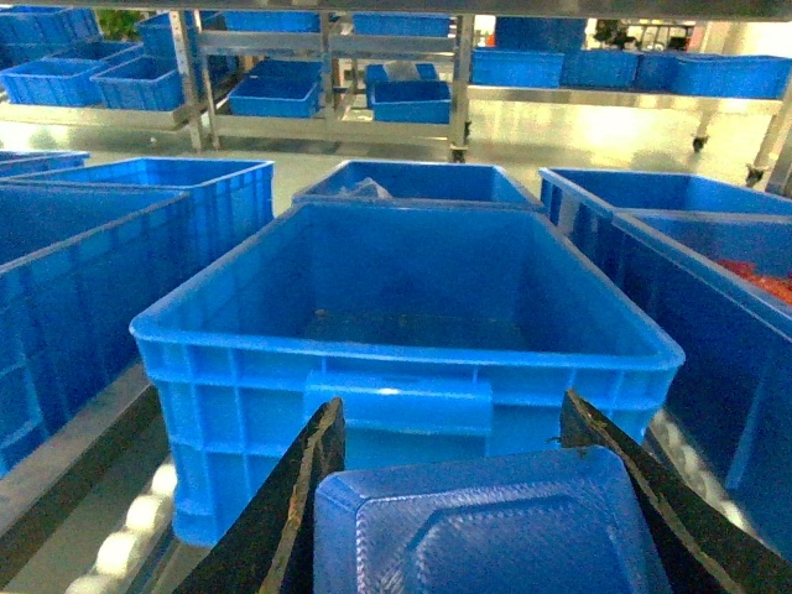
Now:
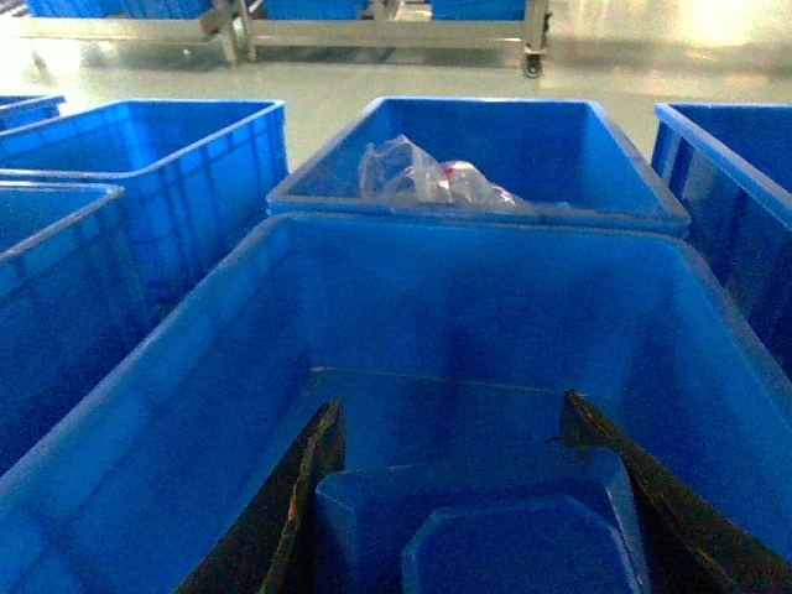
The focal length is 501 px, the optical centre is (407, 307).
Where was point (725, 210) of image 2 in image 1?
[577, 220]
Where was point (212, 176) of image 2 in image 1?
[231, 201]
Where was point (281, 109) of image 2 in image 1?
[271, 166]
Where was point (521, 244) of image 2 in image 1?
[450, 219]
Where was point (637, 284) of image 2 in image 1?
[517, 240]
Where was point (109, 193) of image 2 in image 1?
[180, 194]
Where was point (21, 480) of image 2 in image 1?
[228, 259]
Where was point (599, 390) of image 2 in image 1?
[502, 314]
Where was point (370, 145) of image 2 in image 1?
[343, 188]
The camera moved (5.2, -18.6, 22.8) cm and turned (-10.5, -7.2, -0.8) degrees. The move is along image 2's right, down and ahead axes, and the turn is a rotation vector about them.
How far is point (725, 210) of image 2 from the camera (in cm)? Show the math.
In image 1: (577, 220)
Lens distortion: small
Without the rotation = (577, 220) rotated by (10.5, 7.2, 0.8) degrees = (664, 116)
Shift in y = 116 - 210 = -94 px
Pixels from centre = 116 - 307 = -191 px
Depth = (focal length · move down - pixels from centre · move ahead) / shift = (501 · (-18.6) - (-191) · 22.8) / (-94) = (-9318.6 - (-4354.8)) / (-94) = -4963.8 / (-94) = 52.8 cm
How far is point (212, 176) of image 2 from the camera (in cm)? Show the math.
In image 1: (231, 201)
Lens distortion: small
Without the rotation = (231, 201) rotated by (10.5, 7.2, 0.8) degrees = (293, 104)
Shift in x = 293 - 212 = 81 px
Pixels from centre = 293 - 407 = -114 px
Depth = (focal length · move right - pixels from centre · move ahead) / shift = (501 · 5.2 - (-114) · 22.8) / 81 = (2605.2 - (-2599.2)) / 81 = 5204.4 / 81 = 64.3 cm
